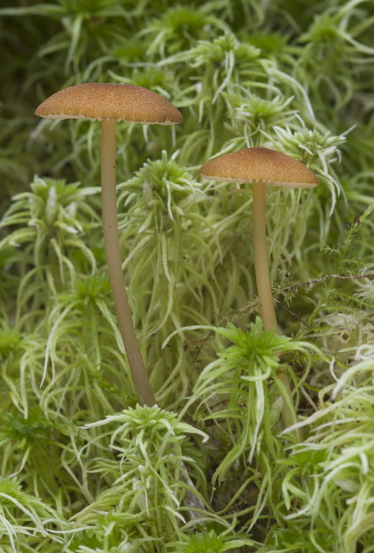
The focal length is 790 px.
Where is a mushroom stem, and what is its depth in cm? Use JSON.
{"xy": [116, 264], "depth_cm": 15.6}
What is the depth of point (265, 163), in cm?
14.3
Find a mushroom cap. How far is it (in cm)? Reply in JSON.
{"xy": [110, 104], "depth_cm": 13.9}
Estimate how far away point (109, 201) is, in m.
0.155
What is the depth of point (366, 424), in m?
0.136
